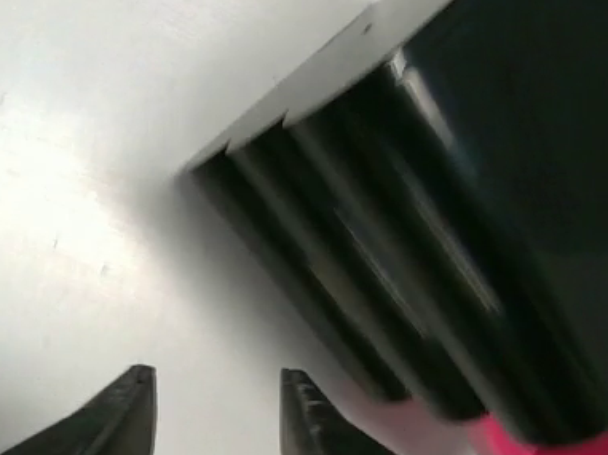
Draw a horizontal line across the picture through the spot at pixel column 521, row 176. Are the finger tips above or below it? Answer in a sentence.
In the picture, the finger tips are below the spot at pixel column 521, row 176.
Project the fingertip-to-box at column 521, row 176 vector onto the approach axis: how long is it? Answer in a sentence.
In the gripper's forward direction, the gap from the tips to the box at column 521, row 176 measures 10.5cm.
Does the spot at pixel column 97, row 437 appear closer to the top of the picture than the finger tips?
No.
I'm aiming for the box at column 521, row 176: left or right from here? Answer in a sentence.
For alignment with the box at column 521, row 176, the direction of travel is right.
